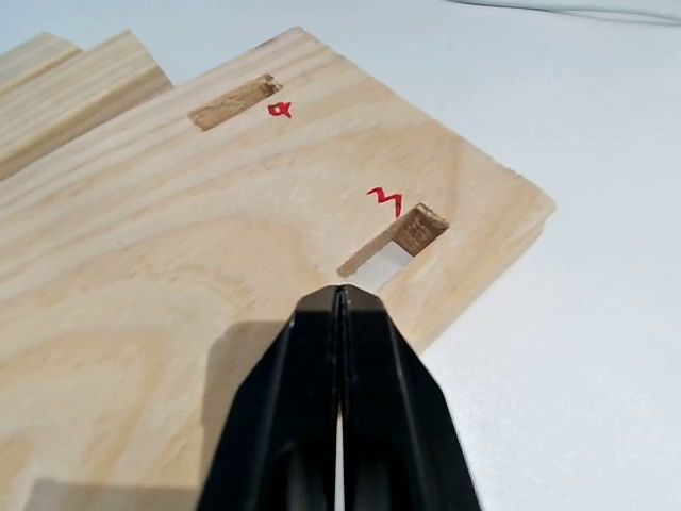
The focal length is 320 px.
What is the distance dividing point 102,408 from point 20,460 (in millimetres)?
25

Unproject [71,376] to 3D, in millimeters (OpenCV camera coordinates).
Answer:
(-82, 31, 99)

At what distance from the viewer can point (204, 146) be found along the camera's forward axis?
0.135 meters

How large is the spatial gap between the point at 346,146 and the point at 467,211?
2.16 inches

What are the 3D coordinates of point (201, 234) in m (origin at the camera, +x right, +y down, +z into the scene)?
(-0.051, -0.015, 0.118)

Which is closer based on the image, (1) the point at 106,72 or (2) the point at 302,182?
(2) the point at 302,182

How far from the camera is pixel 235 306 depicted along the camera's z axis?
10.6 centimetres

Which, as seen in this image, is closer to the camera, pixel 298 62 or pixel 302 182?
pixel 302 182

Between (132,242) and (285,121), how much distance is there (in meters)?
0.078

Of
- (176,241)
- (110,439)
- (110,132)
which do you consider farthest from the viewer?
(110,132)

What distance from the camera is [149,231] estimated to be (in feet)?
0.388

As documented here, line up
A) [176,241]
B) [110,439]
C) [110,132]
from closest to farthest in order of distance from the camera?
1. [110,439]
2. [176,241]
3. [110,132]

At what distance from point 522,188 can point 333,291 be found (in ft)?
0.284

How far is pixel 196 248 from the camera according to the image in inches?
4.55

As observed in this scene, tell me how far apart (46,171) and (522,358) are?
0.208m

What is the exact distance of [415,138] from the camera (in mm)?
134

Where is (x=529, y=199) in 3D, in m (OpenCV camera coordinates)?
(0.071, -0.028, 0.121)

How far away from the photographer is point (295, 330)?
73 mm

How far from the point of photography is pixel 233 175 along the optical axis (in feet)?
0.421

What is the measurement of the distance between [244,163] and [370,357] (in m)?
0.100

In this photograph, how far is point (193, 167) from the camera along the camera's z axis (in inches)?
5.13

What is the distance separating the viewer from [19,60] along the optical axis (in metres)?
0.171

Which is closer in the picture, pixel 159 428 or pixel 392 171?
pixel 159 428
